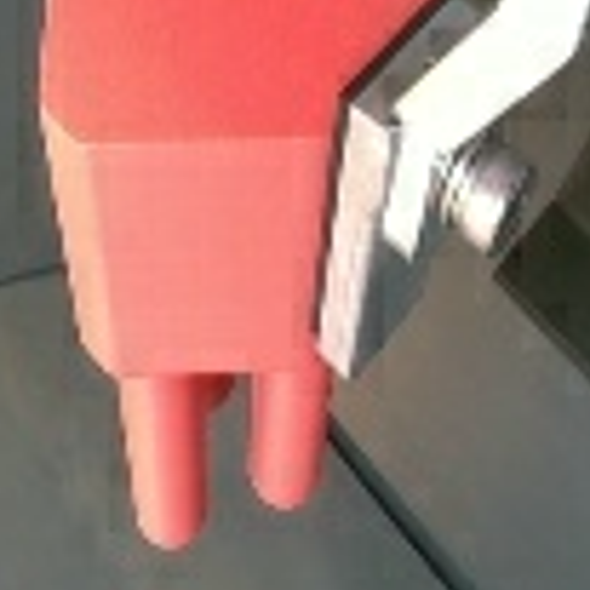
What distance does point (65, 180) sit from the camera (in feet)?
0.378

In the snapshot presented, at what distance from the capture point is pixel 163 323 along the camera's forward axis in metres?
0.127

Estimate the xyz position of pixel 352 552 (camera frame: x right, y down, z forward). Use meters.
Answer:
(0.029, 0.101, 0.471)

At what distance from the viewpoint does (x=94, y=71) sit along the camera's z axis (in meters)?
0.114

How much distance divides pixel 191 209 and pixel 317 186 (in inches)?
0.64

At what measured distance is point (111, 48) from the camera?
4.54 inches

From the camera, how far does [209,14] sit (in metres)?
0.119

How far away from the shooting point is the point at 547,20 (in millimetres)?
95

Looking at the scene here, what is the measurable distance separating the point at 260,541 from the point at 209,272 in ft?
1.202

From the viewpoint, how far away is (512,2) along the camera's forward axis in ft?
0.318

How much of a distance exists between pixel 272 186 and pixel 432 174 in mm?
20

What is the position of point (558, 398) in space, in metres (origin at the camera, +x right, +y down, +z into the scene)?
(0.122, 0.037, 0.434)

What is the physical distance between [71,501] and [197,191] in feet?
1.310

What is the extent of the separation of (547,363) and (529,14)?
354 millimetres

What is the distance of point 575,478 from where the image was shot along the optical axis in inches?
17.05

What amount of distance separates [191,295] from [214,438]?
1.235 feet

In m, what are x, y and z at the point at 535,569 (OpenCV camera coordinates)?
(0.116, 0.101, 0.448)

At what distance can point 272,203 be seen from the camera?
0.116 m
